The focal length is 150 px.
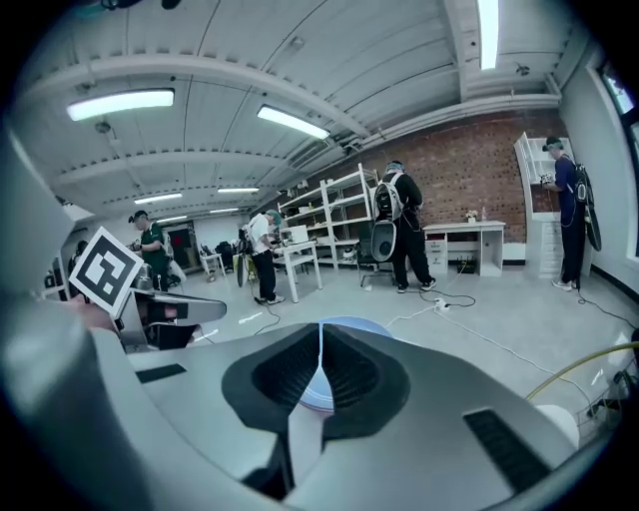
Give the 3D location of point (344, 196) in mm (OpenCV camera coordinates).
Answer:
(523, -1239, 3385)

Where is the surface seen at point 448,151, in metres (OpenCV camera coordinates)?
(2.051, -1.598, 1.768)

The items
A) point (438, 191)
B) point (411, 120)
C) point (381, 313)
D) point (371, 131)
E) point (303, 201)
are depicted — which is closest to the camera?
point (381, 313)

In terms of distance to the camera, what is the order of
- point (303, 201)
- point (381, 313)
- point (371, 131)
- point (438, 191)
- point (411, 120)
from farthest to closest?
point (303, 201)
point (371, 131)
point (438, 191)
point (411, 120)
point (381, 313)

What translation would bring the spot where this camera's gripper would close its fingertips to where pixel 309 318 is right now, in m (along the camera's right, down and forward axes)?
(-0.137, 0.695, 1.438)

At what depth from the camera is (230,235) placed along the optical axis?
5.472 m

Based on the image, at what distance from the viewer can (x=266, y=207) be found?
19.035 feet

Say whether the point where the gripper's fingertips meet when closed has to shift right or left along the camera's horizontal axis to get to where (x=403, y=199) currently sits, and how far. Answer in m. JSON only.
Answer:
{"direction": "right", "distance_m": 0.883}

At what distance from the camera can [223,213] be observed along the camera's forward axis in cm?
536.5

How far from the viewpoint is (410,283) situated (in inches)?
73.42

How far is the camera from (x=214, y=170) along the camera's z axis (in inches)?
116.65

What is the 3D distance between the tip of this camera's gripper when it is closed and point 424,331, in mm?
1380

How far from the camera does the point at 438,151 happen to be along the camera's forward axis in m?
1.880

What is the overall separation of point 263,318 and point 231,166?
3.496 metres

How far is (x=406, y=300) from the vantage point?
1514 mm

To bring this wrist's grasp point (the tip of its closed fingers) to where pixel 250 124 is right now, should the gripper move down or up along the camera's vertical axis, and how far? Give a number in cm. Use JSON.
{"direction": "up", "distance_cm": 203.1}

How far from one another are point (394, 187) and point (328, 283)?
1.724 meters

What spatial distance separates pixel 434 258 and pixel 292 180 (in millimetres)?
4491

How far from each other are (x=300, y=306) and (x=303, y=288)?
61.0 cm

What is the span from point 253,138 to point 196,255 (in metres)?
5.510

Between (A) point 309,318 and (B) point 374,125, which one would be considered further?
(B) point 374,125

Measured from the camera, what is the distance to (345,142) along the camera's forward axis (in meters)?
2.640

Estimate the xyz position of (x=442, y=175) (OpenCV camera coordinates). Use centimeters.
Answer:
(198.0, -122.4, 195.7)

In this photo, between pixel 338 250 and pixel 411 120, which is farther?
pixel 338 250

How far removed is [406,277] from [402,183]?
3.680ft

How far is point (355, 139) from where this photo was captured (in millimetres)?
2464

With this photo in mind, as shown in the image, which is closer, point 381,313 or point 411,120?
point 381,313
